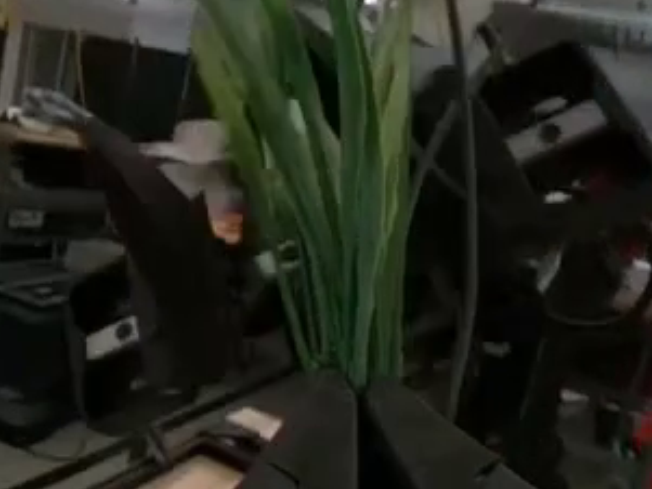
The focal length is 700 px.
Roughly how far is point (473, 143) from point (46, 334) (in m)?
2.495

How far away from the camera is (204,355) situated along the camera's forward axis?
19.9 centimetres

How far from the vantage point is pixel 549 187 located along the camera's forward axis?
216 mm

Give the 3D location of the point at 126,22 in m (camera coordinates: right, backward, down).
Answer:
(-1.284, -4.531, -1.417)

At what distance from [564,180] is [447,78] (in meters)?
0.048

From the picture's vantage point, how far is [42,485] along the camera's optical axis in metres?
2.197

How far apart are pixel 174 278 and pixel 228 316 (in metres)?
0.025

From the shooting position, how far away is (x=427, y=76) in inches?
7.95

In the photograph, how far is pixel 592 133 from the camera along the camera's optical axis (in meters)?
0.210

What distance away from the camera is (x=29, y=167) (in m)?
3.791

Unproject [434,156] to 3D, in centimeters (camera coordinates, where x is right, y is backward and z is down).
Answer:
(3.0, -19.8, -2.4)

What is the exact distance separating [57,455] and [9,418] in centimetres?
21.7

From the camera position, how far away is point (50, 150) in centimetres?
378.8

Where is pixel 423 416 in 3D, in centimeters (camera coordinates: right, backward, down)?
(1.2, -8.7, 2.2)

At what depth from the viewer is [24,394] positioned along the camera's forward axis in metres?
2.489

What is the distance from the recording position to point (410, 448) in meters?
0.077
